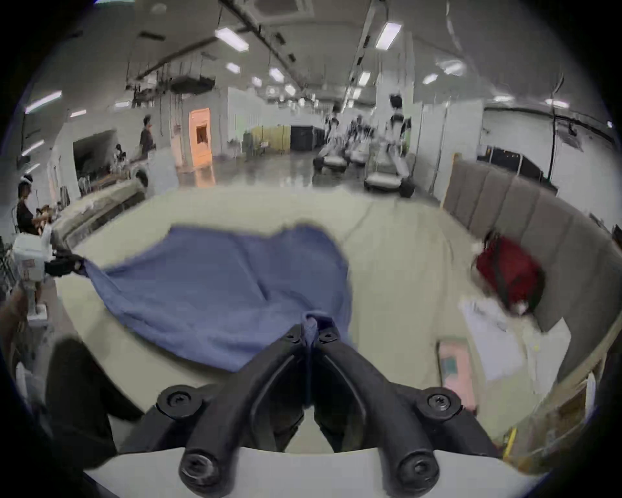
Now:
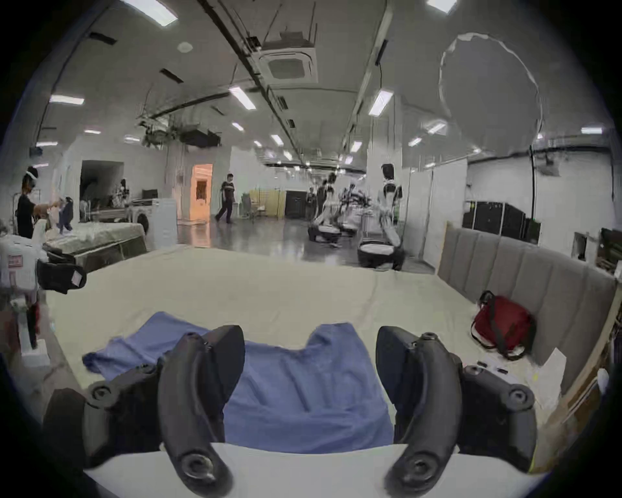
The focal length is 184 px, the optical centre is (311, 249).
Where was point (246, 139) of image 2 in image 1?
[243, 78]
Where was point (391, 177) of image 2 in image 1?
[398, 107]
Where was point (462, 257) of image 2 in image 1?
[468, 191]
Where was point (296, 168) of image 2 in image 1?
[301, 103]
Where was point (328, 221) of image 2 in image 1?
[334, 152]
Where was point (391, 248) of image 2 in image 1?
[398, 180]
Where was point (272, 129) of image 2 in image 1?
[270, 67]
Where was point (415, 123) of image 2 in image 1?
[429, 61]
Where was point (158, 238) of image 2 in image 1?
[159, 188]
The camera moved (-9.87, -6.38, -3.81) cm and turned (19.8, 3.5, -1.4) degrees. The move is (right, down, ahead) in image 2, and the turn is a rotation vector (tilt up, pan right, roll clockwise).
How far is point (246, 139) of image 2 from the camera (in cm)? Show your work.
Same point in image 1: (243, 78)
Lens distortion: too large to triangulate
Estimated depth ~ 660.8 cm
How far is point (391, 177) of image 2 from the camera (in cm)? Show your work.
Same point in image 1: (398, 107)
Lens distortion: too large to triangulate
Estimated depth ~ 237.1 cm
